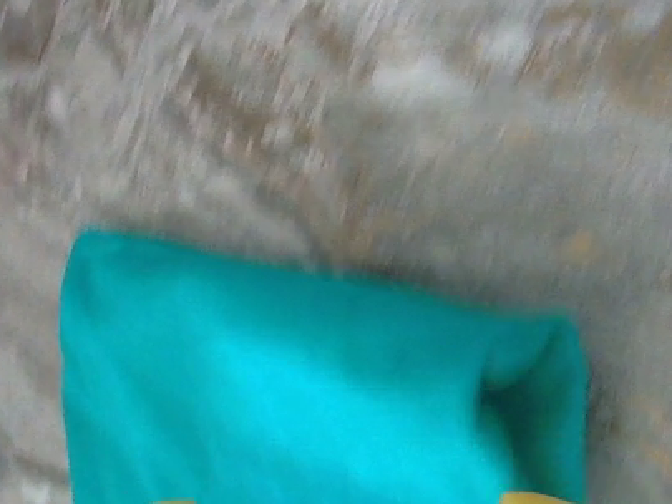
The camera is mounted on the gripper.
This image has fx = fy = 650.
Checking: how far is the point at (359, 155) from my camera right now, in inches? Leave out the unit. Answer: 9.1
What's the distance from my viewpoint to the point at (629, 96), in inches? Leave out the unit. Answer: 6.9
is the point at (10, 314) more distant from the lens than the point at (201, 415) Answer: yes
Give the depth of the point at (647, 155) relative to the camera. (Unit: inches) Leave out the unit. Answer: 6.9
Tell me which of the point at (475, 441) and the point at (394, 299) is more distant from the lens. Answer: point at (394, 299)
